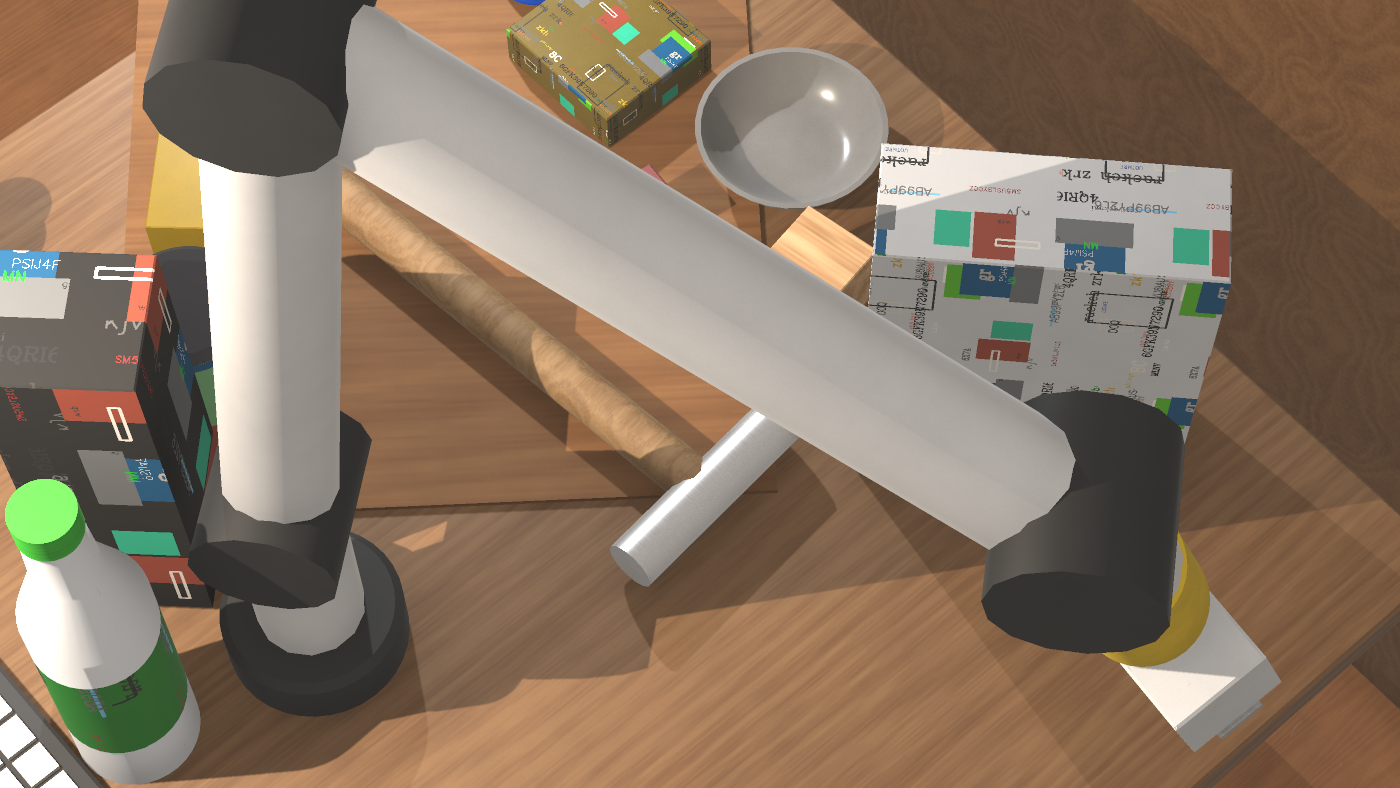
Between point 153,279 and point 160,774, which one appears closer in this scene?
point 153,279

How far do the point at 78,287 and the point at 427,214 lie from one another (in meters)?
0.324

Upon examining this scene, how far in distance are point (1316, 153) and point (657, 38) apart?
439 mm

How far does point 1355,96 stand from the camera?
1.711 metres

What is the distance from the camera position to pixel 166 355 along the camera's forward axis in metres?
1.328

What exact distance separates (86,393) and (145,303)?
0.157ft

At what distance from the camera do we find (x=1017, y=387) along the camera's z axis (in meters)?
1.407

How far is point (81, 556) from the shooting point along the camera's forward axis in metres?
1.250

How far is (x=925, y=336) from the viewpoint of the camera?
137.4 cm

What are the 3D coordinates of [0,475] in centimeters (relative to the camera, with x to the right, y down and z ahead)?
(-35.2, 4.1, 149.9)

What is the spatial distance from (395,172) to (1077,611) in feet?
0.951

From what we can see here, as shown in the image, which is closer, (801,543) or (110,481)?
(110,481)

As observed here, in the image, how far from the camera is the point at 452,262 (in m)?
1.526

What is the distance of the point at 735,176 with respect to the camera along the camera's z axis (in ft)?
5.140

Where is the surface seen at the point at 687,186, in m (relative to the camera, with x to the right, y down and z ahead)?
(-0.007, -0.110, 1.575)

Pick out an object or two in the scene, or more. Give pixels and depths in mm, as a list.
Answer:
- box [1057, 269]: 1312 mm
- hammer [579, 392]: 1488 mm

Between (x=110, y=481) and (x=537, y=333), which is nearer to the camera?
(x=110, y=481)

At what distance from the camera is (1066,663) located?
1.445m
